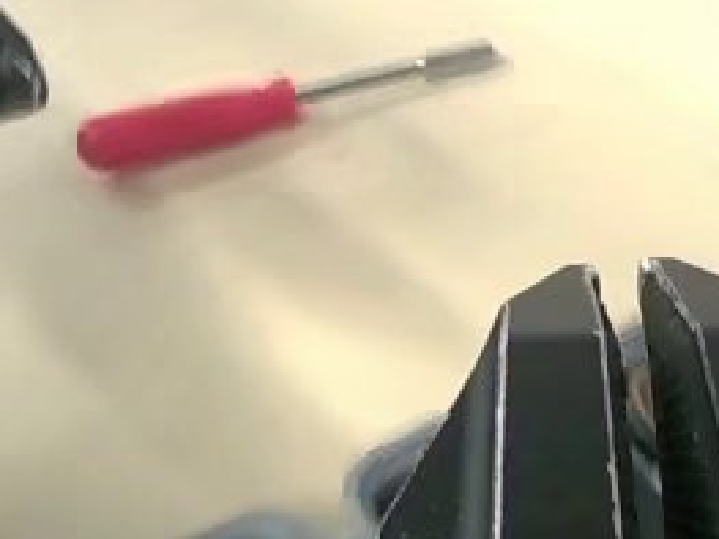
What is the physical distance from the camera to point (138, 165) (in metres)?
0.447

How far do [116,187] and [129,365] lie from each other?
11.6 centimetres

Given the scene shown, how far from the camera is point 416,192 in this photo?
15.60 inches

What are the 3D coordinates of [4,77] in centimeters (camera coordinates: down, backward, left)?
(-4.4, -25.5, 8.0)

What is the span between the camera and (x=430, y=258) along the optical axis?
36.0cm

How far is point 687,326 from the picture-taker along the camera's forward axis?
7.5 cm

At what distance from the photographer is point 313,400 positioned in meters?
0.311

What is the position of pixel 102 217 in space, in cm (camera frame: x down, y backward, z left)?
(-2.0, -41.9, 9.5)

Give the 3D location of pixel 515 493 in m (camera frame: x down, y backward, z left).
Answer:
(0.013, -0.064, -0.009)

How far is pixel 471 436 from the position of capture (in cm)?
7.0

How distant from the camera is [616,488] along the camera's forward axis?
0.208 feet

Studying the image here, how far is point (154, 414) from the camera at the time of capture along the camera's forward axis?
0.320 meters

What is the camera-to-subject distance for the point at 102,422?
32.1 centimetres
